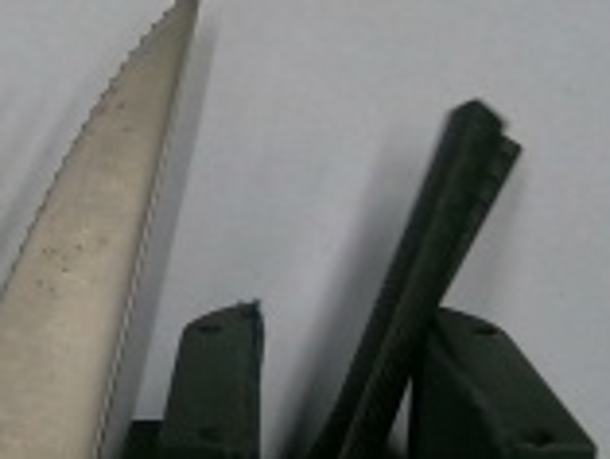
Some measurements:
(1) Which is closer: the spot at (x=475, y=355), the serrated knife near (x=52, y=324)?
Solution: spot at (x=475, y=355)
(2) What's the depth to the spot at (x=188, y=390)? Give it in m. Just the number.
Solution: 0.081
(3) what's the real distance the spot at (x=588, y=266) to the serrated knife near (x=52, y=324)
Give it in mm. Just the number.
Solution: 76
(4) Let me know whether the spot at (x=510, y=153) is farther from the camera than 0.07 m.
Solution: Yes.
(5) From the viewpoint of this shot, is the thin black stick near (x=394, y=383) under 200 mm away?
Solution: Yes.
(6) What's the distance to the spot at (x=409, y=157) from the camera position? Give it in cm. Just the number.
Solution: 13.0
